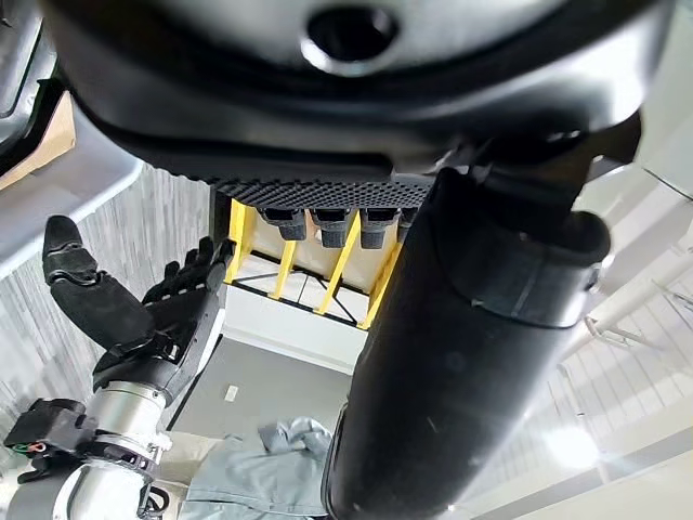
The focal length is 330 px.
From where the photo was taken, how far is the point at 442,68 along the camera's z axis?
44mm

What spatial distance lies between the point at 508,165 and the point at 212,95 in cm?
4.6

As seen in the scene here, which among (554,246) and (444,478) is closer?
(554,246)

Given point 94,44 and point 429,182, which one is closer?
point 94,44

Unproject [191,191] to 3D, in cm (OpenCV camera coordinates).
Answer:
(-80.8, -38.7, 157.2)

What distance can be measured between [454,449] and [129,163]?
593 millimetres

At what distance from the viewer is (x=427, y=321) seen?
0.208ft

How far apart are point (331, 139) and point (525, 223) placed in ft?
0.113

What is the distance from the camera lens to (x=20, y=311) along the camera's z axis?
0.906m

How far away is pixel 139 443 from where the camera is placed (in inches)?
9.40

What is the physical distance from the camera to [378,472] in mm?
81

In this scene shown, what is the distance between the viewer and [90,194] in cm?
44.7

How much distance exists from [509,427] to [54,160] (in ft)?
2.026

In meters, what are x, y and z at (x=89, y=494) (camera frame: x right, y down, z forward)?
(-0.182, 0.150, 0.218)

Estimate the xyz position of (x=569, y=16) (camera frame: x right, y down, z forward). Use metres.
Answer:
(0.025, -0.031, 0.039)

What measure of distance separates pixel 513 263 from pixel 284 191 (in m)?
0.051

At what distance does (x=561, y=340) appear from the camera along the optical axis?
6.0 cm

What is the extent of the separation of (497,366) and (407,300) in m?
0.021

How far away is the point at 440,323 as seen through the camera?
0.205 feet

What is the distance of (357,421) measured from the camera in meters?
0.080

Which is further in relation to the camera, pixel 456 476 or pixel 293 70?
pixel 456 476
